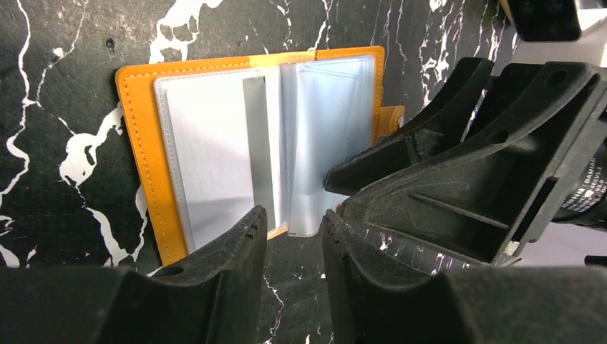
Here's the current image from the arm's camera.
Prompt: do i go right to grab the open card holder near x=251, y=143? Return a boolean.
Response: false

